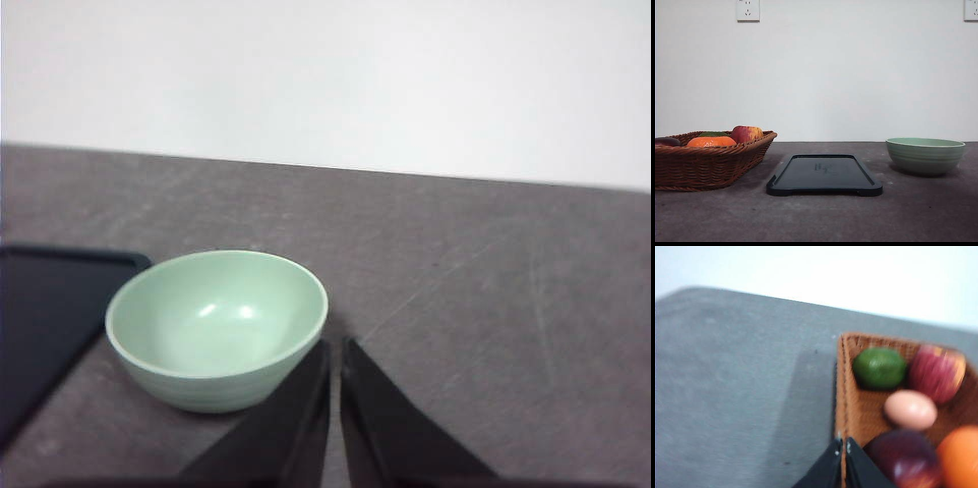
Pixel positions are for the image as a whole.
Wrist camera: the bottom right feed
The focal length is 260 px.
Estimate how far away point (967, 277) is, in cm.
68.0
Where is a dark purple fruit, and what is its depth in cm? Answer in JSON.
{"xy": [907, 461], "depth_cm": 19.5}
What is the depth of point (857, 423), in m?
0.286
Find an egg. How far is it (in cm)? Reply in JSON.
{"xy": [911, 409], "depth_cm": 29.2}
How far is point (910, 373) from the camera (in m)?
0.360
